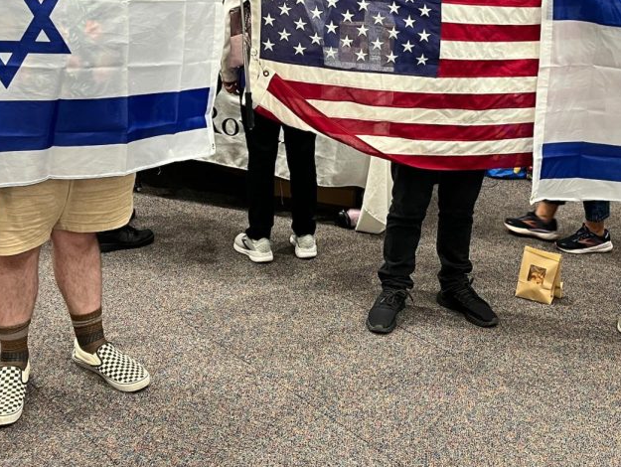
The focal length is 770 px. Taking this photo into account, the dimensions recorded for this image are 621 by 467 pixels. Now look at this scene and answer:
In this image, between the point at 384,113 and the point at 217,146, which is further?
the point at 217,146

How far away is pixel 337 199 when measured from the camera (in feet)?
12.8

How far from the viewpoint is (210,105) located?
2402 mm

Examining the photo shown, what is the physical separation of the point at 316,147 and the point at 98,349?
5.26 feet

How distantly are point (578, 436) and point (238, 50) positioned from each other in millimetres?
1929

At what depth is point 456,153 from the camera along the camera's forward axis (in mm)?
2639

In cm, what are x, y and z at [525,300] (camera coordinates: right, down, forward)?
(86, 27, 305)

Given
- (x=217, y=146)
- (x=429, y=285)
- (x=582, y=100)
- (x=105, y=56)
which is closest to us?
(x=105, y=56)

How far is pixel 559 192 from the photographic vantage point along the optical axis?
2643 millimetres

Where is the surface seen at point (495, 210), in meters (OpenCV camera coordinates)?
(1.01, -0.13, 4.15)

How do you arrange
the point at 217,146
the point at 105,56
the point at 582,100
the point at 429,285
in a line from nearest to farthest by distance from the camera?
the point at 105,56 → the point at 582,100 → the point at 429,285 → the point at 217,146

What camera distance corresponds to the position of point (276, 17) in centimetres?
260

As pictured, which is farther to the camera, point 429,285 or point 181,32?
point 429,285

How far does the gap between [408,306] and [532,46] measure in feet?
3.56

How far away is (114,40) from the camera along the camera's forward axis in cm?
209

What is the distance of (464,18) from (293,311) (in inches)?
48.7

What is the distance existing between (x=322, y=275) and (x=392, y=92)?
944 millimetres

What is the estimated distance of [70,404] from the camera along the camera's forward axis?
7.83 feet

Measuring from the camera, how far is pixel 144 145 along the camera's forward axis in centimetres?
225

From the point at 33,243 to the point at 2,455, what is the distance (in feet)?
1.80

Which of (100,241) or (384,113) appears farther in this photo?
(100,241)

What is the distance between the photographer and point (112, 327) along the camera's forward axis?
9.33ft

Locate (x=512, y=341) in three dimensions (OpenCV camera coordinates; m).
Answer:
(0.71, 0.38, 2.72)
